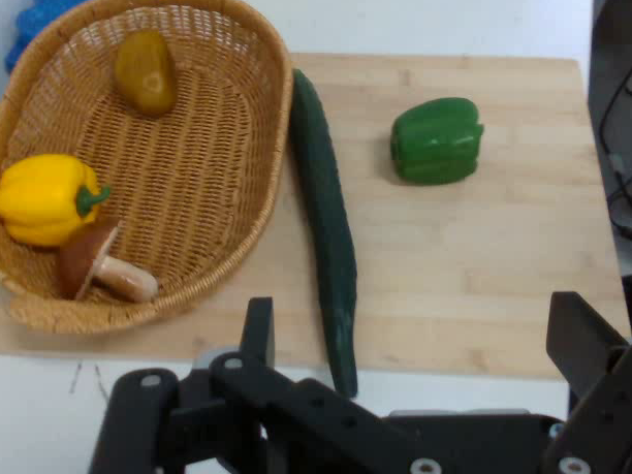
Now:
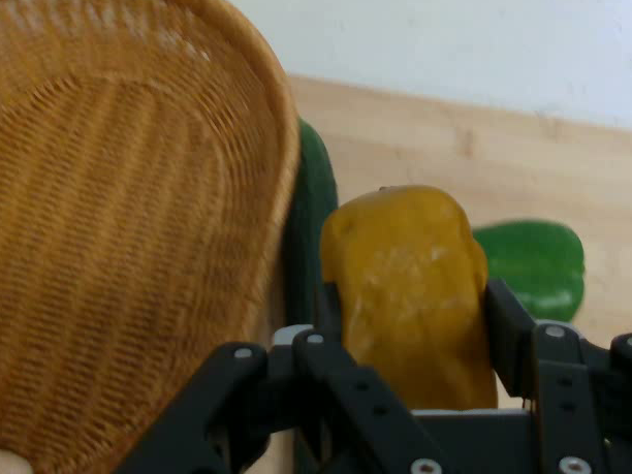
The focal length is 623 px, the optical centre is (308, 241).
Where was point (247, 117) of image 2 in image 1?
[260, 73]
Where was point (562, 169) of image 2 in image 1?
[472, 85]
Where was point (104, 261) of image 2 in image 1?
[182, 168]
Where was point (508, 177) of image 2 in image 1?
[436, 94]
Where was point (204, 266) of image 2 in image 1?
[245, 164]
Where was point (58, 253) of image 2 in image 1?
[152, 167]
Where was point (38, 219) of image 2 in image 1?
[137, 150]
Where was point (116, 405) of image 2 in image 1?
[202, 245]
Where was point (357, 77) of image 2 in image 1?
[329, 51]
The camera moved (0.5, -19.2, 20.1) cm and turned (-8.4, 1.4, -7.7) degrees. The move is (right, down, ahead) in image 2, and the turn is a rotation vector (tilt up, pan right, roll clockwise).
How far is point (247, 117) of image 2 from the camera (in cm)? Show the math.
In image 1: (260, 73)
Lens distortion: small
With the camera's turn undone = (260, 73) rotated by (8.4, -1.4, 7.7) degrees = (272, -36)
Parallax in y = -36 - 117 = -153 px
Pixels from centre = -36 - 241 = -277 px
Depth = (focal length * move down - pixels from centre * move ahead) / parallax = (623 * (-19.2) - (-277) * 20.1) / (-153) = (-11961.6 - (-5567.7)) / (-153) = -6393.9 / (-153) = 41.8 cm
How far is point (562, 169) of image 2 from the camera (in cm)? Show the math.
In image 1: (472, 85)
Lens distortion: small
With the camera's turn undone = (472, 85) rotated by (8.4, -1.4, 7.7) degrees = (489, 9)
Parallax in y = 9 - 169 = -160 px
Pixels from centre = 9 - 241 = -232 px
Depth = (focal length * move down - pixels from centre * move ahead) / parallax = (623 * (-19.2) - (-232) * 20.1) / (-160) = (-11961.6 - (-4663.2)) / (-160) = -7298.4 / (-160) = 45.6 cm
